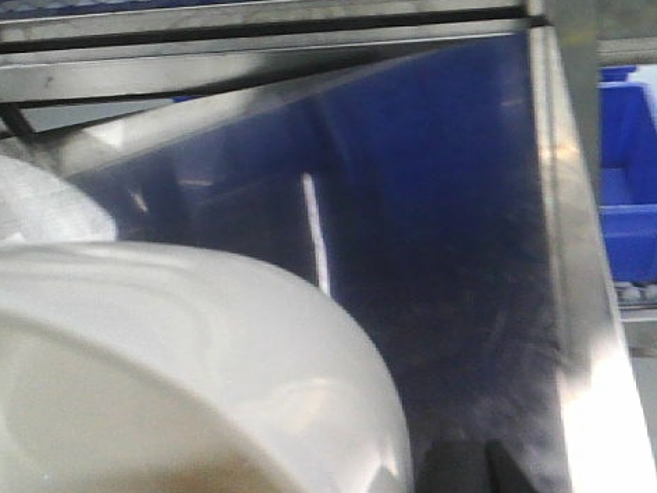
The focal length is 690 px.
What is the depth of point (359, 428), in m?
0.100
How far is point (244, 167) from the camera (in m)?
0.583
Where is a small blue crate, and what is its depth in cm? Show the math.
Location: (643, 167)
Opposite edges: (647, 86), (649, 280)
Size in the image = √((649 - 647)² + (280 - 86)²) = 194 px
True size ≈ 36.0 cm
Distance from the camera = focal length × true size / size in the image = 690 × 36.0 / 194 = 128.0 cm
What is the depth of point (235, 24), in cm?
65.4
